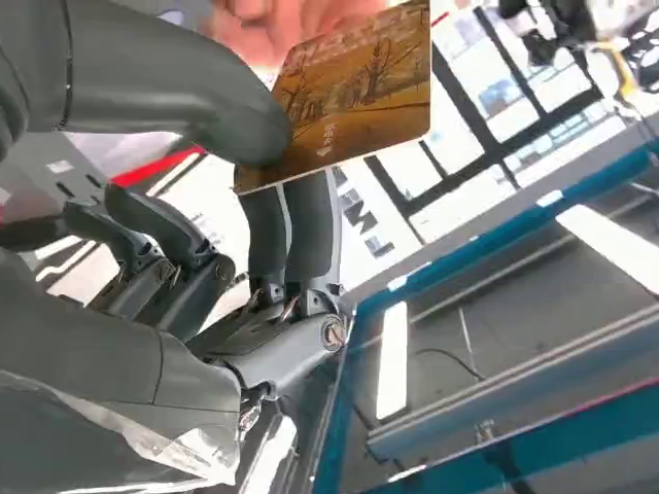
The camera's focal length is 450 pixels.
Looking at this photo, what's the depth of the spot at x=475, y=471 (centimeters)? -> 196.5 centimeters
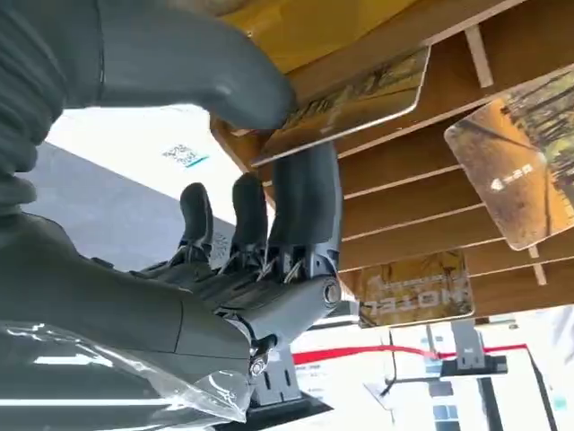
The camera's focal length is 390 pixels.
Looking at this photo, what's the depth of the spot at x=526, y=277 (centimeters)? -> 21.1 centimeters
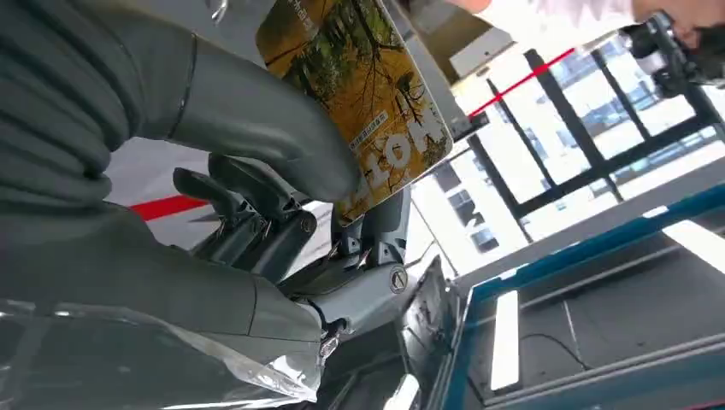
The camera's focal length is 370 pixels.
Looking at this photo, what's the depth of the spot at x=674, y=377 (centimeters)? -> 176.4 centimeters
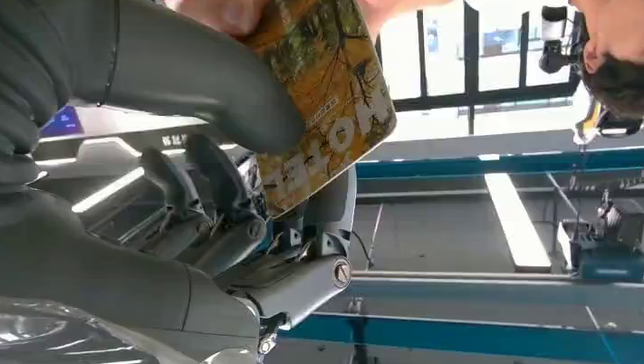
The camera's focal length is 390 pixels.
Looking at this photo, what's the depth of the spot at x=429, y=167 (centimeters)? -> 390.8 centimeters
